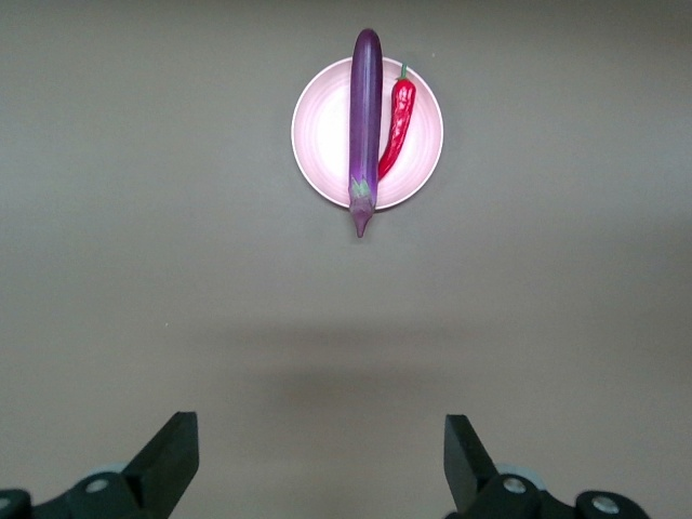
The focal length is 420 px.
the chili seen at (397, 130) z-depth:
55 centimetres
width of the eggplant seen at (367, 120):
4 centimetres
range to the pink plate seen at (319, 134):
56 centimetres
